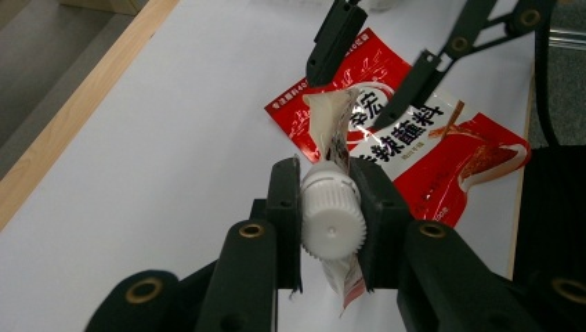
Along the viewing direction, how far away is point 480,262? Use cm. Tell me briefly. I'd say 6.0 cm.
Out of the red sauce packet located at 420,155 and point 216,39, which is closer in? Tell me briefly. Pretty sure it's the red sauce packet located at 420,155.
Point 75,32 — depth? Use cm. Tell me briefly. Point 75,32 sits about 153.9 cm away.
